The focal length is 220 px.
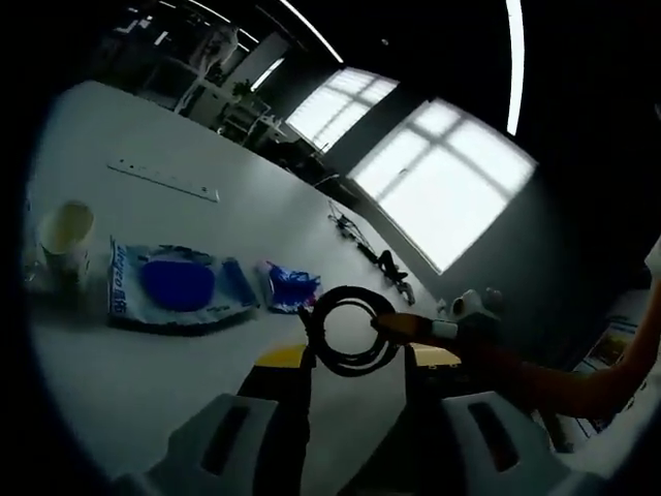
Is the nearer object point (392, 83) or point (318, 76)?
point (392, 83)

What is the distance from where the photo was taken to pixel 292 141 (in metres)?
3.239

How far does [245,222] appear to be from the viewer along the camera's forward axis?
0.455 m

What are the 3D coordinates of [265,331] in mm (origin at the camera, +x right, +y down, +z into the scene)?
(-126, 110, 289)

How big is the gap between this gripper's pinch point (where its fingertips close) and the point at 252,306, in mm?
204

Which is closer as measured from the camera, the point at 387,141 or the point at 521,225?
the point at 521,225

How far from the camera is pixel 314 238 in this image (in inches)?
28.06

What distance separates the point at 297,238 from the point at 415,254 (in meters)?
1.766

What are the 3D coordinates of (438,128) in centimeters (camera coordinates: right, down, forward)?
(107.5, -158.2, 224.7)

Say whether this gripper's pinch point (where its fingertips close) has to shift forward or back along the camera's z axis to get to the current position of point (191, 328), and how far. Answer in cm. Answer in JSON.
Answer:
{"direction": "forward", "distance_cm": 7.1}

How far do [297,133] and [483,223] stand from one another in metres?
3.155

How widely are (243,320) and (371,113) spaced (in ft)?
10.811

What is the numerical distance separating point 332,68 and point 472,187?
12.646 feet

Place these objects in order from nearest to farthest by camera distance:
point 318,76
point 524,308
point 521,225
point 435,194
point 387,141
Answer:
point 524,308
point 521,225
point 435,194
point 387,141
point 318,76

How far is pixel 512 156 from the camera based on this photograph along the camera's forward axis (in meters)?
1.744

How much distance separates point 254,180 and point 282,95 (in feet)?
15.733

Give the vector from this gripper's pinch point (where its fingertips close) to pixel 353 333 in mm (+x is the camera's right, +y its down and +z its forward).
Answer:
(6, 120, 337)

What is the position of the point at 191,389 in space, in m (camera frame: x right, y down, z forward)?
(-0.161, 0.133, 0.143)

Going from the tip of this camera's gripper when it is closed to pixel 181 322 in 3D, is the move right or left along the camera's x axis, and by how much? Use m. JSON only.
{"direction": "left", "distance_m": 0.185}

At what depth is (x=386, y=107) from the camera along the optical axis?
2.600 m

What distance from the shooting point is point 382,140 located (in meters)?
2.547

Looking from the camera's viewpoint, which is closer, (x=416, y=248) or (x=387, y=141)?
(x=416, y=248)

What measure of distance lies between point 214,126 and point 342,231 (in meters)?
2.680

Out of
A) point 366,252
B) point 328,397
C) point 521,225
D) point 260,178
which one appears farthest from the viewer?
point 521,225

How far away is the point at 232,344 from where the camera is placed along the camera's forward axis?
228mm

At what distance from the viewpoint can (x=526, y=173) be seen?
1.658 metres

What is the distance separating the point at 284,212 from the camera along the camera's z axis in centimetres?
67.8
